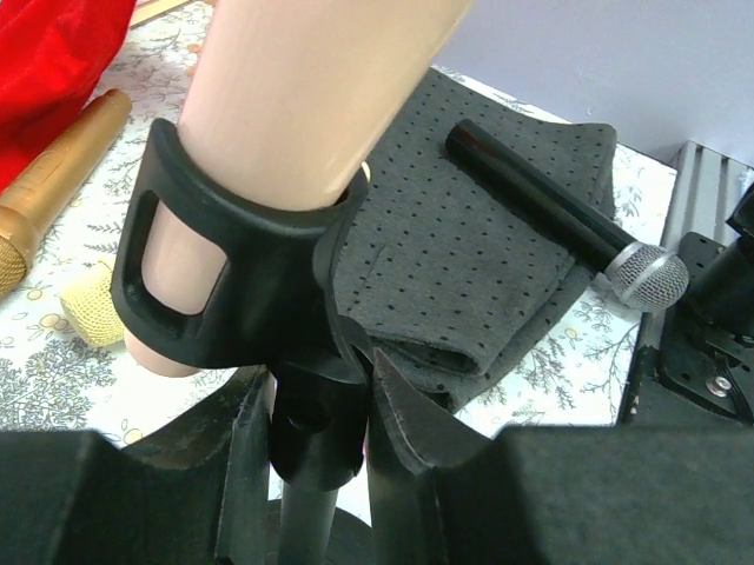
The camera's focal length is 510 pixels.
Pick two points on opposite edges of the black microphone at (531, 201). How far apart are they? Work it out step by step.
Physical size ≈ 23.0 cm
Endpoints: (445, 145), (679, 298)
Size in pixels = √((679 − 445)² + (298 − 145)²) = 280 px
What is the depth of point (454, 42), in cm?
68.0
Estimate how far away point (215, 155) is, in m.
0.090
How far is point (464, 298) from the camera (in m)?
0.347
